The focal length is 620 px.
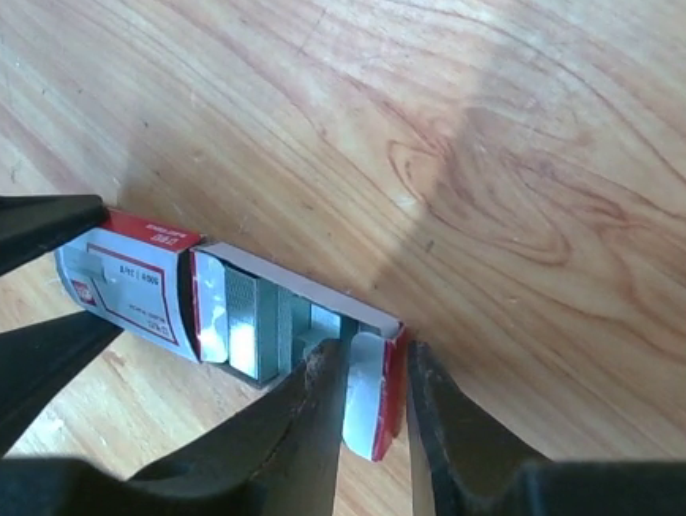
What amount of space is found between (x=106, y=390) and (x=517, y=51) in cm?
23.2

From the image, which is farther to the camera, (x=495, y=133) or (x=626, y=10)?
(x=495, y=133)

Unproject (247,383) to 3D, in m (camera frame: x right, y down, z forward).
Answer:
(-0.029, 0.038, 0.189)

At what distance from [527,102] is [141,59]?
0.122 metres

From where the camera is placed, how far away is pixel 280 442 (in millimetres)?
85

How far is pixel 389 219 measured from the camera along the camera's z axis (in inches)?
5.67

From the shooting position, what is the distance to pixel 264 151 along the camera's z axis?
164 millimetres

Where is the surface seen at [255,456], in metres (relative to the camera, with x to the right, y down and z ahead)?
(-0.011, 0.026, 0.081)

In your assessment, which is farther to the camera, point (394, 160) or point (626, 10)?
point (394, 160)

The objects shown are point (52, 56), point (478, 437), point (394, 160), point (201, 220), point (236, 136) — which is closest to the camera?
point (478, 437)

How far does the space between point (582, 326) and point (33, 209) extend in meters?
0.167

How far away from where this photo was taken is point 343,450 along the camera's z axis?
181 millimetres

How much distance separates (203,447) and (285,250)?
0.296 feet

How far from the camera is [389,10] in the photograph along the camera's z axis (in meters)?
0.128

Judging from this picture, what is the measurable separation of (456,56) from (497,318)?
0.056 meters

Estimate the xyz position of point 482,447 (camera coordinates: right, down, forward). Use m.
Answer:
(0.019, 0.026, 0.081)

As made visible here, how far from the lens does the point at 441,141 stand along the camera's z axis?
0.128 m

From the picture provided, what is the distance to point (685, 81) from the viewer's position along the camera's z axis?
0.311ft

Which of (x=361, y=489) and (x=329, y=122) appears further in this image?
(x=361, y=489)

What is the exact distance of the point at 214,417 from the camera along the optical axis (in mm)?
224

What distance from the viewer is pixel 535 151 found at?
4.54 inches

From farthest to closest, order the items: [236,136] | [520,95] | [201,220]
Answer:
[201,220] > [236,136] > [520,95]
